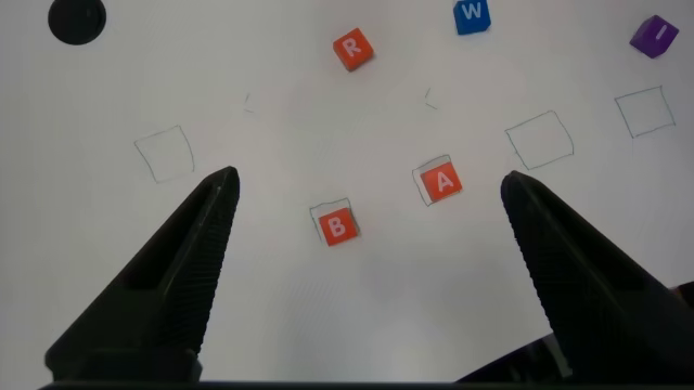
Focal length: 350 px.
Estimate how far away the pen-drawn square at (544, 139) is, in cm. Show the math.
Physical span: about 5.7 cm
Opposite edges: (517, 152), (566, 130)
Apparent span = sqrt((566 - 517)^2 + (152 - 130)^2) = 54 px
Depth = focal length * physical span / apparent span = 350 * 5.7 / 54 = 36.9 cm
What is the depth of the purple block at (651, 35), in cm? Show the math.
Physical span: about 3.4 cm
Opposite edges: (639, 27), (668, 46)
Apparent span = sqrt((668 - 639)^2 + (46 - 27)^2) = 35 px
Depth = focal length * physical span / apparent span = 350 * 3.4 / 35 = 34.0 cm
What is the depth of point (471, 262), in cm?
35.1
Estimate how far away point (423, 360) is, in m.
0.343
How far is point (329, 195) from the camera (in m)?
0.353
